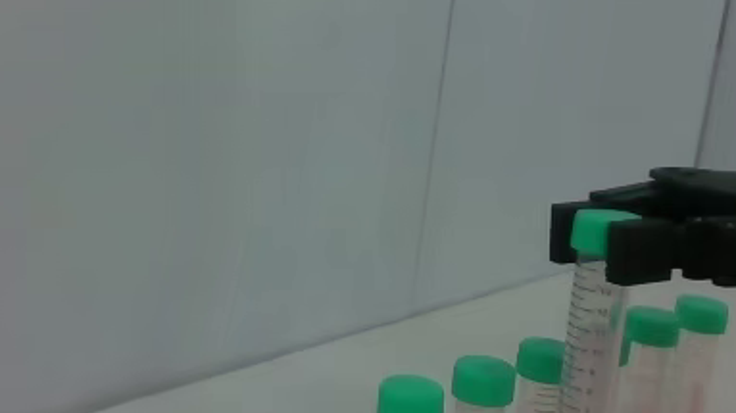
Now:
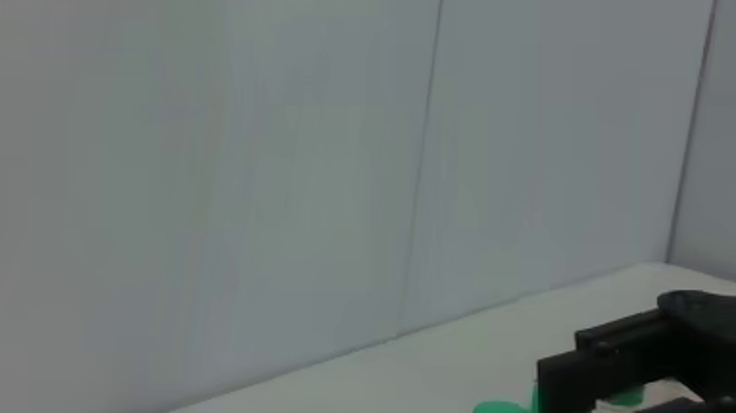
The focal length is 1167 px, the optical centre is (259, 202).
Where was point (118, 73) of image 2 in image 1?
[132, 55]
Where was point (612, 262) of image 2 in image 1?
hidden
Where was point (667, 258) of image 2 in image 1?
hidden
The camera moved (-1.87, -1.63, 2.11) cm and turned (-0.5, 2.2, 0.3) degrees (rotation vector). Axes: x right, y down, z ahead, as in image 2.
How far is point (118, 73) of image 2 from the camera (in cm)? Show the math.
Same point in image 1: (132, 55)
Lens distortion: small
Without the rotation = (132, 55) rotated by (0.5, -2.2, -0.3) degrees = (85, 45)
Shift in x = 85 − 118 = -33 px
Pixels from centre = 85 − 259 = -174 px
Depth = (focal length × move right − pixels from centre × move ahead) ÷ shift = (1167 × (-1.87) − (-174) × 2.11) ÷ (-33) = (-2182.29 − (-367.14)) ÷ (-33) = -1815.15 ÷ (-33) = 55.0 cm
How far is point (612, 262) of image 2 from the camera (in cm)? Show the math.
Same point in image 1: hidden, so can't triangulate
Depth by eye ≈ 94.8 cm
